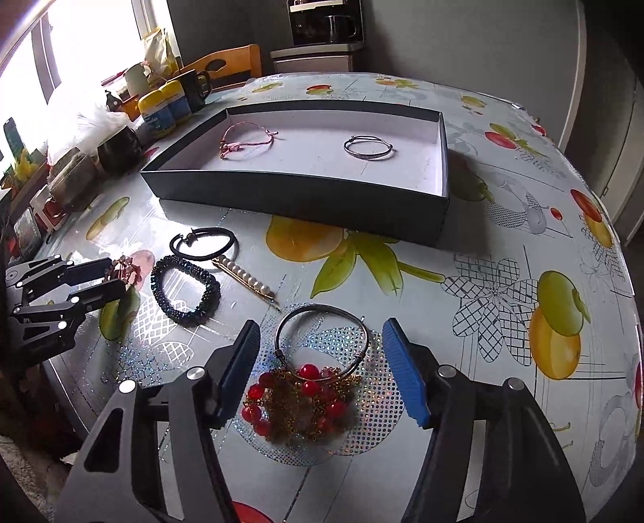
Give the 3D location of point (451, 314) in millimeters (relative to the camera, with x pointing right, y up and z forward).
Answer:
(75, -29, 124)

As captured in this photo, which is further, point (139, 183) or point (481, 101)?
point (481, 101)

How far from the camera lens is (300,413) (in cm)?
9.8

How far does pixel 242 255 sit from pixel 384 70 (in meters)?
1.443

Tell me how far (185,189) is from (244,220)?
0.254 feet

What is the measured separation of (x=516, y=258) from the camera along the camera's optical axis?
0.138 meters

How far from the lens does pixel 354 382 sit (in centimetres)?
11.0

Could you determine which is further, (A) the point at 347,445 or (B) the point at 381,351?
(B) the point at 381,351

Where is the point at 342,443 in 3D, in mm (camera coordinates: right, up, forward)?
(11, -83, 92)

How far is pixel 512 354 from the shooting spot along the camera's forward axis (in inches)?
4.02

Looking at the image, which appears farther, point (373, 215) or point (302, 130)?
point (302, 130)

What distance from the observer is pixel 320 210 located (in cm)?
16.6

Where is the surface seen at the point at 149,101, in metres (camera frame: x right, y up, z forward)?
(-0.344, 0.330, 0.333)

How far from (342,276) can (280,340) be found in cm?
5.2

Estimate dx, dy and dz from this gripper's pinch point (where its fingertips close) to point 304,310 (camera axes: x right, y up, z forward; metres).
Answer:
(-0.009, 0.010, 0.007)

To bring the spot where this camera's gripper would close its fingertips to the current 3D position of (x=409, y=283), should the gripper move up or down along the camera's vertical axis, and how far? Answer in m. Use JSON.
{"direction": "up", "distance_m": 0.025}

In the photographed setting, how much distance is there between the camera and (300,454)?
91 millimetres

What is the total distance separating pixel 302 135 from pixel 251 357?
25.9cm

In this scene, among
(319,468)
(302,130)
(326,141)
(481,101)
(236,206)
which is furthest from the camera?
(481,101)

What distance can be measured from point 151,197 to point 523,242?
387 mm

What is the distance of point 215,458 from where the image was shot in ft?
0.143

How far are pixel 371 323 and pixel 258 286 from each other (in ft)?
0.229

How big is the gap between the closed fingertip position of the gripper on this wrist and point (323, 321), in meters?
0.006

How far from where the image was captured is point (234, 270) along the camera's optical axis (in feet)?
0.518

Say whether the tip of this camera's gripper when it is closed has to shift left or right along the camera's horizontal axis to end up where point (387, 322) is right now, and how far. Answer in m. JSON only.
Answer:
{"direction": "right", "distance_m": 0.031}

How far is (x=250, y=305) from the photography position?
0.144 m

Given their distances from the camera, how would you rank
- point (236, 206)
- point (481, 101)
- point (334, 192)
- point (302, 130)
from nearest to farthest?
point (334, 192)
point (236, 206)
point (302, 130)
point (481, 101)
